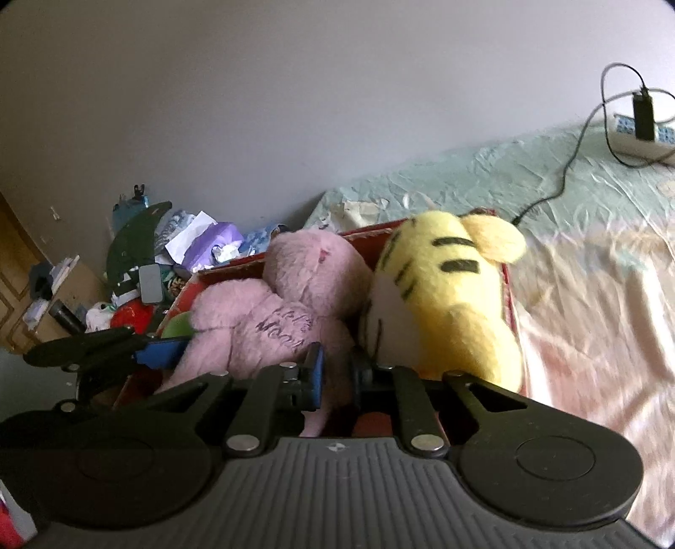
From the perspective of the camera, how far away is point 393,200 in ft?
1.658

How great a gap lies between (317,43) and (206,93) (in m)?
0.279

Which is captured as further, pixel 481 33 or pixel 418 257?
pixel 481 33

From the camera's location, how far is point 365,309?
15.9cm

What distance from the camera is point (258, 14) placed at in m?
0.425

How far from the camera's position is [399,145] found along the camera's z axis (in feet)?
1.848

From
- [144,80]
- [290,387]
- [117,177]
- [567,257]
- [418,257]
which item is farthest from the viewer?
[117,177]

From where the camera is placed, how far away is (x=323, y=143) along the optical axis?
0.601m

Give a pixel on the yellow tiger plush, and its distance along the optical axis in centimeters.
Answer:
(447, 304), 11.0 centimeters

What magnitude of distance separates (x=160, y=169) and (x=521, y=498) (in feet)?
3.115

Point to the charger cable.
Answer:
[564,177]

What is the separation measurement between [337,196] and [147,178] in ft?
2.003

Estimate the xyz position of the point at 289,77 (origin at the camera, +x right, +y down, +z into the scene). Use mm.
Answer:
(-95, -376, 516)

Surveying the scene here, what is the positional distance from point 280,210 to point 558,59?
27.57 inches

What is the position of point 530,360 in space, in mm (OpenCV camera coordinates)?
(155, 71, 212)

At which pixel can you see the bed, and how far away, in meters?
(590, 274), 0.233 meters

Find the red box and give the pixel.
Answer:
(236, 272)

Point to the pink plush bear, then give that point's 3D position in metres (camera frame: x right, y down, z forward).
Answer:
(270, 312), at (-0.034, 0.020, 0.154)

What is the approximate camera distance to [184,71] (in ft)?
1.753

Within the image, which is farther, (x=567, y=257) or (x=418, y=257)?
(x=567, y=257)

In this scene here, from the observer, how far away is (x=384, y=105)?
0.515m

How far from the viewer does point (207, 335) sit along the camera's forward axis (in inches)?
5.80
